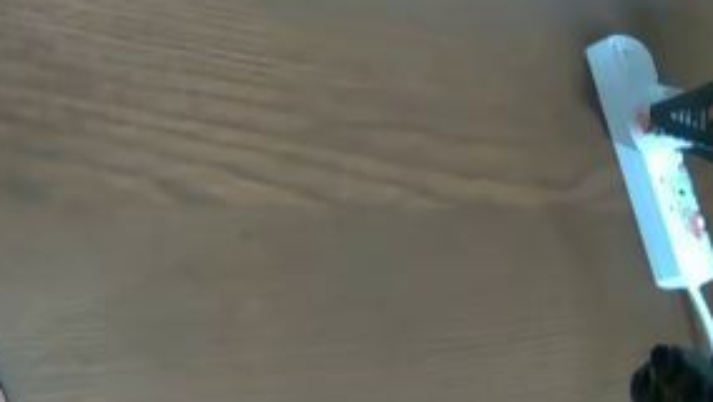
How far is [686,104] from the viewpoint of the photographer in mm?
590

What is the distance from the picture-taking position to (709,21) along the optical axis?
34.39 inches

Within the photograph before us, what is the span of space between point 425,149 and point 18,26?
271mm

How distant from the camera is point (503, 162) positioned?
0.592 metres

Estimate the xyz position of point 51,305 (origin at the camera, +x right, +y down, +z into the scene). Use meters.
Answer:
(-0.138, 0.047, 0.363)

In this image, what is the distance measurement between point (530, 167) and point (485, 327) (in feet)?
0.451

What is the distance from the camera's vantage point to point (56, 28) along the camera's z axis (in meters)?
0.399

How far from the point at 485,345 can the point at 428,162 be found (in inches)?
4.70

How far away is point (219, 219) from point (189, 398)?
0.091 m

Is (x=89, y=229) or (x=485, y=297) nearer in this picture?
(x=89, y=229)

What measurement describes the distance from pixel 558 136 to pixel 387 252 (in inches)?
8.33

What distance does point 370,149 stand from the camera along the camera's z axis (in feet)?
1.689

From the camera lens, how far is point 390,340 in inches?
18.98

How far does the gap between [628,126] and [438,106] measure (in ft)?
0.607

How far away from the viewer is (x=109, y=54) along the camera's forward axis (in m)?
0.415

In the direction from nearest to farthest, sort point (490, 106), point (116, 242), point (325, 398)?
point (116, 242)
point (325, 398)
point (490, 106)

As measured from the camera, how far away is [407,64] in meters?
0.558

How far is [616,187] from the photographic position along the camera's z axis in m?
0.669

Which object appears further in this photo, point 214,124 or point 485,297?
point 485,297

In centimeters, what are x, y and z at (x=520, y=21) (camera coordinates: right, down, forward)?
(13.1, -14.5, 65.8)

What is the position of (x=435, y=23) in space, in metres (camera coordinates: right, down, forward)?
(0.057, -0.129, 0.591)

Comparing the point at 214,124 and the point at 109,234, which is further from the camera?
the point at 214,124

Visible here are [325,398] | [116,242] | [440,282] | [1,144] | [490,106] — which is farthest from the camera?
[490,106]
